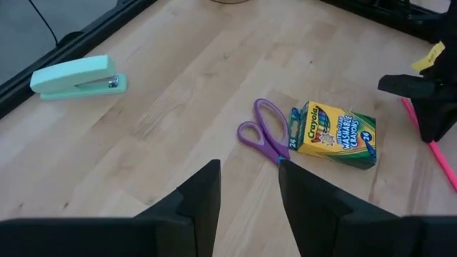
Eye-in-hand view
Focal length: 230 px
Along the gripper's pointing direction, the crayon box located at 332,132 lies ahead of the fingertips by 19.9 centimeters.
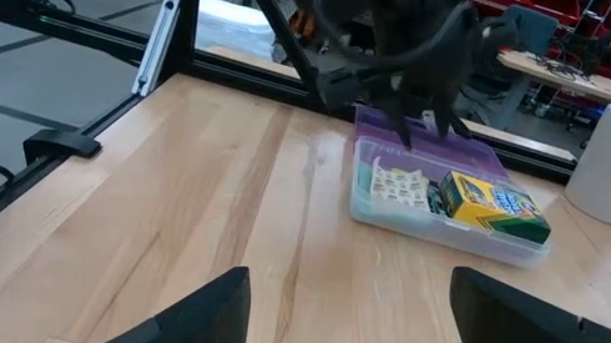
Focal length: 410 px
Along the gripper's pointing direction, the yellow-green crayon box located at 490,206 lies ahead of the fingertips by 29.2 centimeters.
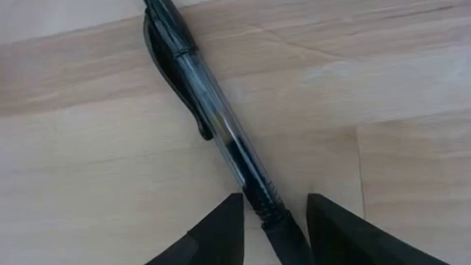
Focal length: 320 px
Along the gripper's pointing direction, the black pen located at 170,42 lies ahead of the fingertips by 0.9 centimeters.
